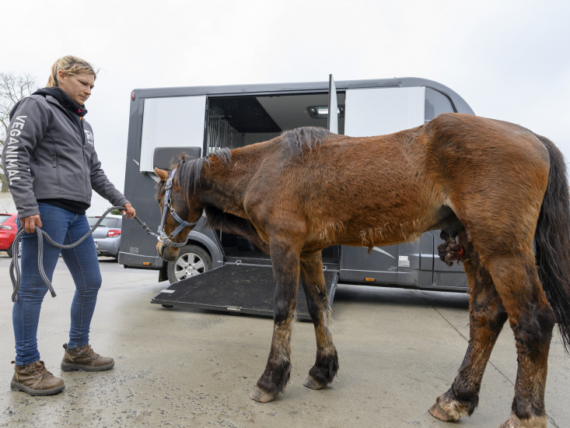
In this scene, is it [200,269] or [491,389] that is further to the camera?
[200,269]

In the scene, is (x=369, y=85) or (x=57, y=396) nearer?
(x=57, y=396)

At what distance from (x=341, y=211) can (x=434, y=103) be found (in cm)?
359

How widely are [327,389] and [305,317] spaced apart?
184 centimetres

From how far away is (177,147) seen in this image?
18.2 feet

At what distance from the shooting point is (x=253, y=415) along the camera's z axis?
2.11 metres

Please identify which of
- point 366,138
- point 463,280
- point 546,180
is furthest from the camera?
point 463,280

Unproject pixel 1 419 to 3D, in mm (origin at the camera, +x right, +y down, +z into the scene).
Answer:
(-1560, 1126, 1957)

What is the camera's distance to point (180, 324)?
414cm

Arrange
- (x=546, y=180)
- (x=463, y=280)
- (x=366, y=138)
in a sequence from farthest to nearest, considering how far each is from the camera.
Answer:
(x=463, y=280), (x=366, y=138), (x=546, y=180)

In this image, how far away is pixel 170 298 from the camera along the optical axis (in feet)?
15.3

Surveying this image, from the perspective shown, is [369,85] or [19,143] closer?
[19,143]

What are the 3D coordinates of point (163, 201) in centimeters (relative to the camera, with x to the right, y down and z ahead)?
(-110, -12, 323)

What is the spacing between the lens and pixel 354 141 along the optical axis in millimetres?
2519

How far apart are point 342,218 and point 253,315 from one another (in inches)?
110

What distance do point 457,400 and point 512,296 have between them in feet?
2.40

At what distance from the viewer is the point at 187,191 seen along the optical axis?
9.99 feet

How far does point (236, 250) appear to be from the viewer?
6.66m

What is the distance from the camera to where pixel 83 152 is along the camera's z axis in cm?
260

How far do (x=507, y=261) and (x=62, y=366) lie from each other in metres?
3.07

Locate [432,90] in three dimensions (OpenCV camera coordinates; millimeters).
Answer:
(2081, -1737, 5063)

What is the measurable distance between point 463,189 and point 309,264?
1.26m

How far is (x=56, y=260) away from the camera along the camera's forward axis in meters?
2.43
